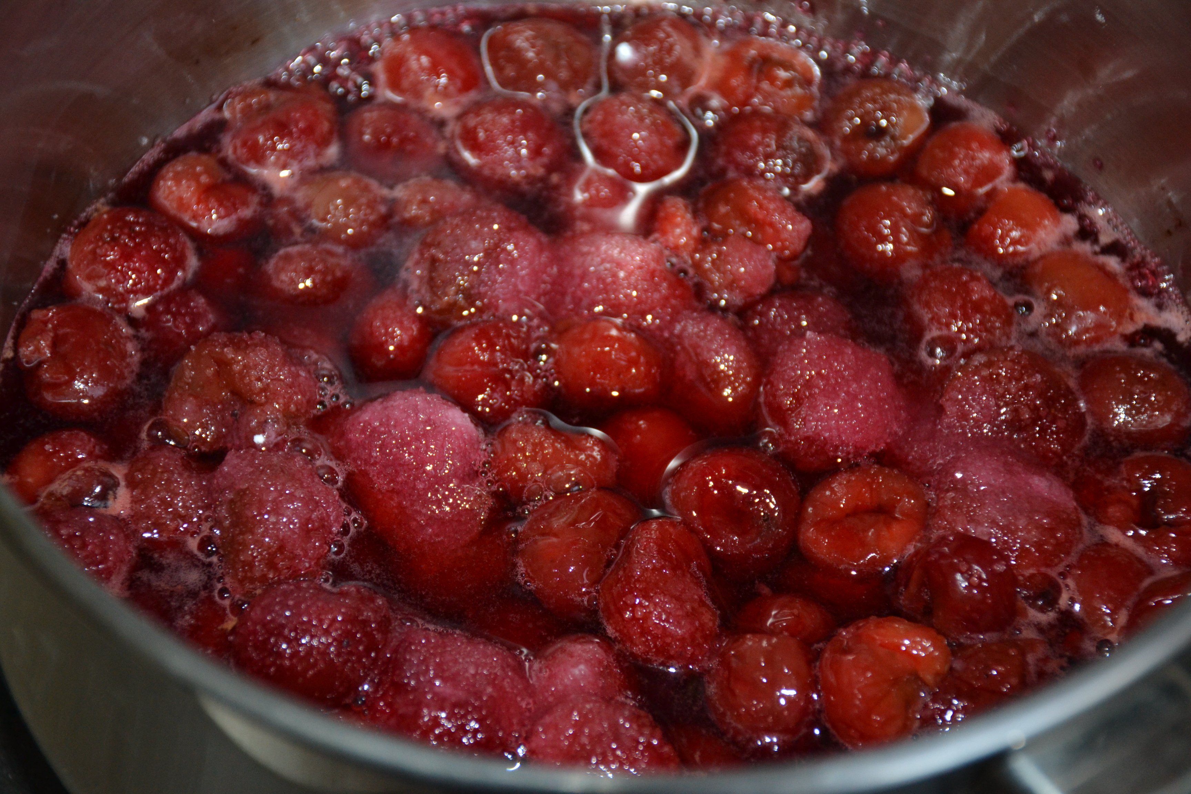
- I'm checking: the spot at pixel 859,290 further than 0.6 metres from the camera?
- No
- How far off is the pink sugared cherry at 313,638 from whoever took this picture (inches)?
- ~8.4 inches
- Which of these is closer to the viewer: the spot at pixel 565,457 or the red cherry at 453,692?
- The red cherry at 453,692
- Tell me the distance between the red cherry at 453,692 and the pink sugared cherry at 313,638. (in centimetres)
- ~2.2 centimetres
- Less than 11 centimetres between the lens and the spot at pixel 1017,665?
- No
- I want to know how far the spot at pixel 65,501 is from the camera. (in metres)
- ~0.234 metres
